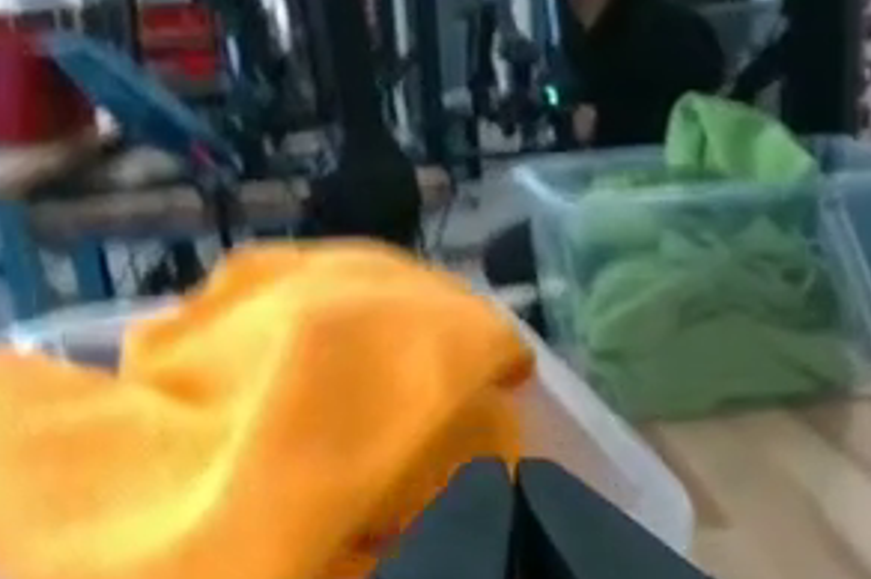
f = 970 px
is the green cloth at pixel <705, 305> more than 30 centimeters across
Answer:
No
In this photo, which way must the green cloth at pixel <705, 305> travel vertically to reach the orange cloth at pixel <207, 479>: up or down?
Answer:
Down
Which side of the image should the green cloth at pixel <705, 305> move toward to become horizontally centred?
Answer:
Left
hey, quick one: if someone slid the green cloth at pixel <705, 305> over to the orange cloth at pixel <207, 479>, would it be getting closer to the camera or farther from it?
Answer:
Closer
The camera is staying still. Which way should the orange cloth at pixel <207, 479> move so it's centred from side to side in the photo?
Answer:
Right
